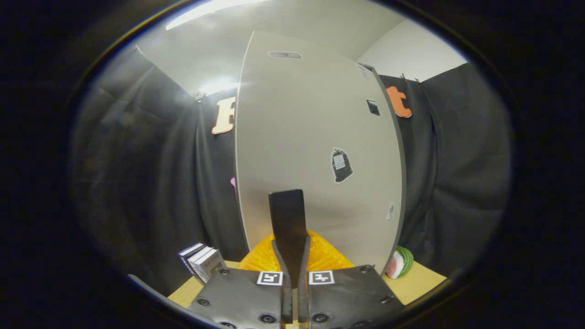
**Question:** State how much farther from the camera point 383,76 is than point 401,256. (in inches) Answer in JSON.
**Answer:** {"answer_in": 11.6}

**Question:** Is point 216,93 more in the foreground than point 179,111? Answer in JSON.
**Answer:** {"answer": false}

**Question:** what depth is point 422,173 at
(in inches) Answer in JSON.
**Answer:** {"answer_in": 26.3}

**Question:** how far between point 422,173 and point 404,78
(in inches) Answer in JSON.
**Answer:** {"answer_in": 30.8}

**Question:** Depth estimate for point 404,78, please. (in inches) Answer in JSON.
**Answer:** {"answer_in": 25.6}

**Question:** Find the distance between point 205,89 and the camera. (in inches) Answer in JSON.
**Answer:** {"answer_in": 31.0}

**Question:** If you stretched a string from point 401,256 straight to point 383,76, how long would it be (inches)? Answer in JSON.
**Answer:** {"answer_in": 46.9}

